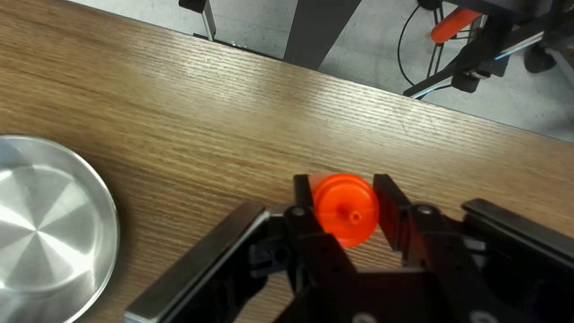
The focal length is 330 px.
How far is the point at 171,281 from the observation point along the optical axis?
0.089 metres

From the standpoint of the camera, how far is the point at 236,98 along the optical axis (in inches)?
10.31

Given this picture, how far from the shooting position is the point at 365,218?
0.474ft

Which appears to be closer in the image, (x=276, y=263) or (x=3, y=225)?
(x=276, y=263)

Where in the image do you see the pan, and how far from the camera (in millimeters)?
(49, 224), 247 millimeters

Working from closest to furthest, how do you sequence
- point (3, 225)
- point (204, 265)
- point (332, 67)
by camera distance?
point (204, 265) < point (3, 225) < point (332, 67)

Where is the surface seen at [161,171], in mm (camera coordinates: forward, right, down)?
(256, -99, 6)

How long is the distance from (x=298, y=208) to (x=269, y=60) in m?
0.171

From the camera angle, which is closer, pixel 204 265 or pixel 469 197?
pixel 204 265

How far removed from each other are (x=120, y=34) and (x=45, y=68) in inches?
2.41

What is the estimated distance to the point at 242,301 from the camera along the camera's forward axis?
9.4cm

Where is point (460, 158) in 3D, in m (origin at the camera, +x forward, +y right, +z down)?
(0.277, 0.144, -0.004)

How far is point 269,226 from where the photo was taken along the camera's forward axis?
0.120 metres

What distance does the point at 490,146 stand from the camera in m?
0.279

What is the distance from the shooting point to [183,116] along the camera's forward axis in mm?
258

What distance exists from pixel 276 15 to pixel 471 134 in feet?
3.032

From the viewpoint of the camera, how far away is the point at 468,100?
1.125 metres

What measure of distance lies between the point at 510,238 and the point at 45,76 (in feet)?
1.006
